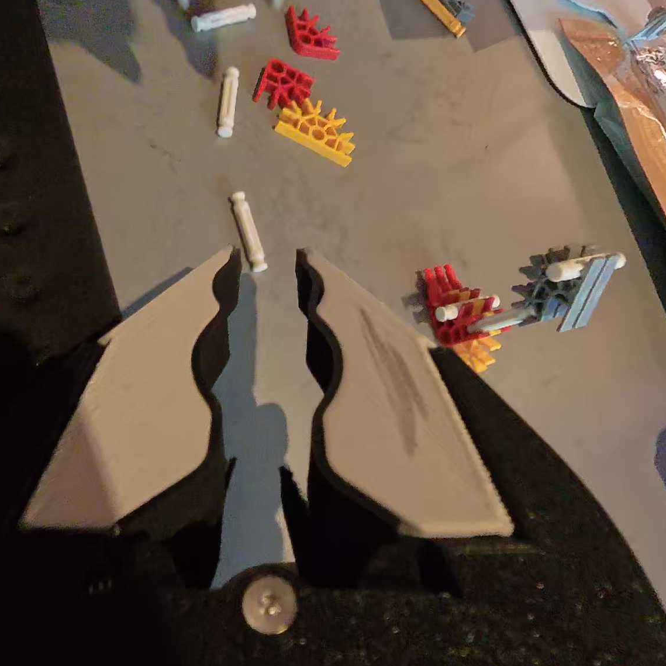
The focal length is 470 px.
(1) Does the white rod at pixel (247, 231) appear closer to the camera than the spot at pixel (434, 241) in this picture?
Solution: Yep.
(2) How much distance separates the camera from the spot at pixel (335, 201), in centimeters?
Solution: 21.2 cm.
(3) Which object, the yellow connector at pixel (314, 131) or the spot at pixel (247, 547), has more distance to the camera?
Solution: The yellow connector at pixel (314, 131).
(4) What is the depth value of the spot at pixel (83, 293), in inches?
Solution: 5.3 in.
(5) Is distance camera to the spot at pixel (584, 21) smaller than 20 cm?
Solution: Nope.
